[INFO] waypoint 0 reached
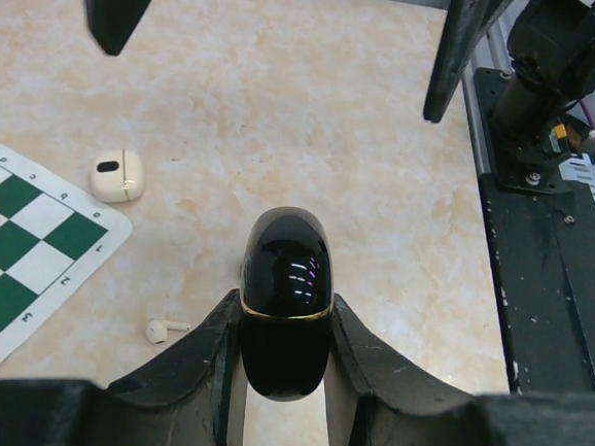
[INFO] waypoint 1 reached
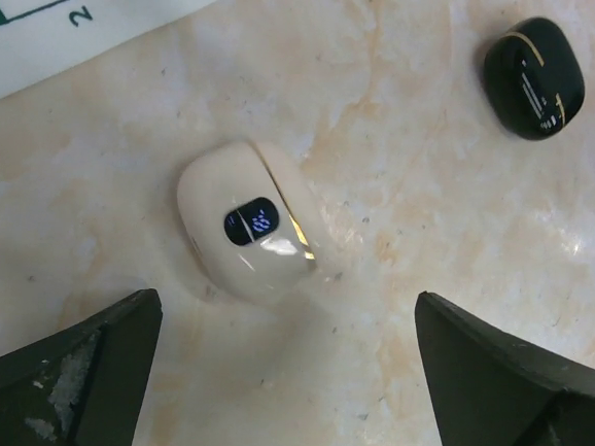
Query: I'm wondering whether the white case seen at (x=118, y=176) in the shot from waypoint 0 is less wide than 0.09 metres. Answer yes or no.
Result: Yes.
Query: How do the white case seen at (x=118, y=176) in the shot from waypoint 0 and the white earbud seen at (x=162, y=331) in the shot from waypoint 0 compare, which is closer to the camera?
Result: The white earbud.
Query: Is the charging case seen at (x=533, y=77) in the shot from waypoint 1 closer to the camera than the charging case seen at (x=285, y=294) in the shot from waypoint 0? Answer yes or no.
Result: No.
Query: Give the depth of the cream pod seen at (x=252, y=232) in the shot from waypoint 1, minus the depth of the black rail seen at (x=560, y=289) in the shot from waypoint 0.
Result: -0.244 metres.
